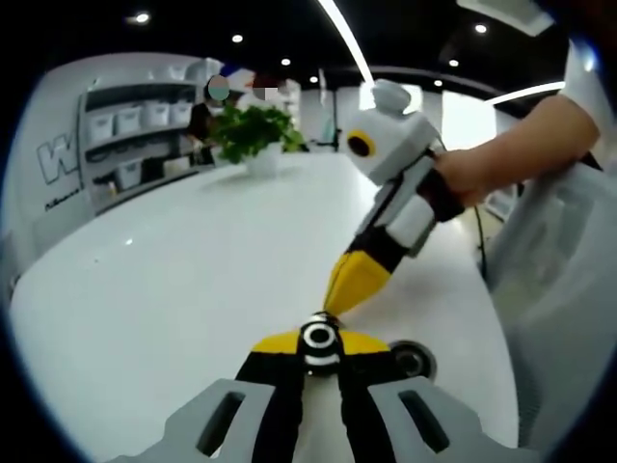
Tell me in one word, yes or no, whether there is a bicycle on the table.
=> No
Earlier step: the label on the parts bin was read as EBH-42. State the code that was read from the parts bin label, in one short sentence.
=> The parts bin label read EBH-42.
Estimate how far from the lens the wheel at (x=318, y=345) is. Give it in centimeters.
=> about 11.3 cm
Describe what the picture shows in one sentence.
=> A gripper with yellow and black fingers is at a small round ringed part while a hand-held yellow-tipped gripper reaches toward it, with another round part nearby and a leafy green plant further back.
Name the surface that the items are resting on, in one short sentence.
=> They are on a smooth white tabletop.
